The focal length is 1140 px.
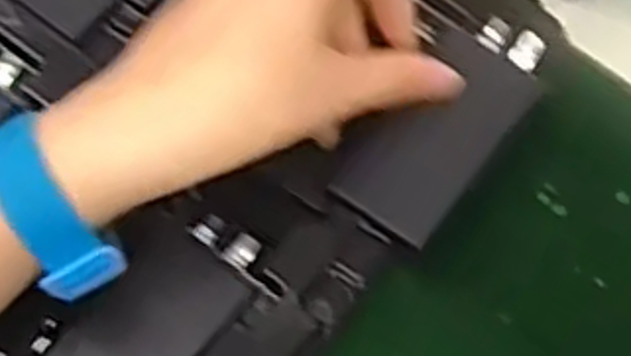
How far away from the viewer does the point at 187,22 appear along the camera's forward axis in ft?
1.229

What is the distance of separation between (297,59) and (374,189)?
0.069 meters

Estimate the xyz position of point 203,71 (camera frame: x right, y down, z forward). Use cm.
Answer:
(-3.6, -3.4, 36.6)

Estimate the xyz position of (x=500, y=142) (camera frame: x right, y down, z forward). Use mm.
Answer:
(70, -13, 430)

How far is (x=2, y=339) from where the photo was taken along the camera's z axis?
0.405 m

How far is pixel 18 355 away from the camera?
40.6 centimetres

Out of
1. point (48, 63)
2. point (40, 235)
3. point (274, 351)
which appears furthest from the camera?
point (48, 63)

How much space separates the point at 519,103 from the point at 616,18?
0.070m

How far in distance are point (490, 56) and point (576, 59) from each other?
0.127 feet

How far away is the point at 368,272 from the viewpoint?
0.421 m

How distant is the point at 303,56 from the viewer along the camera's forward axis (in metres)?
0.382

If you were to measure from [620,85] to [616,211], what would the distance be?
5.1 cm

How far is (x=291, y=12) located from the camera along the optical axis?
37.8 cm

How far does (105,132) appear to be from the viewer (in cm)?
35.9

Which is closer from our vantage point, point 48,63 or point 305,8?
point 305,8

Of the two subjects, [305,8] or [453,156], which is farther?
[453,156]

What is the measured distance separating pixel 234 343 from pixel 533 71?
155 mm

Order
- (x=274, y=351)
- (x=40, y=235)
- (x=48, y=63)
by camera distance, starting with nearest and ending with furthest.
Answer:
1. (x=40, y=235)
2. (x=274, y=351)
3. (x=48, y=63)

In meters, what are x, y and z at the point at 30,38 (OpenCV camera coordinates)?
(-0.110, -0.053, 0.447)

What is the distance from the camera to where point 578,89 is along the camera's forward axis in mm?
452

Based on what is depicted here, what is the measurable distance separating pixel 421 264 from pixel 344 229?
36 mm

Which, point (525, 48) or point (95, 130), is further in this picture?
point (525, 48)

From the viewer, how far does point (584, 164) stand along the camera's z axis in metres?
0.448
